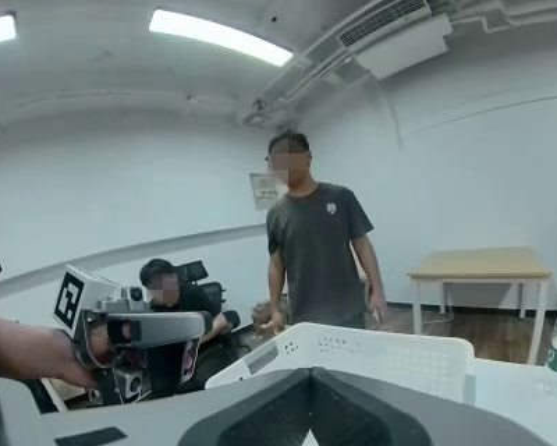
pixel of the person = (318, 251)
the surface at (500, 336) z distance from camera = 1073 mm
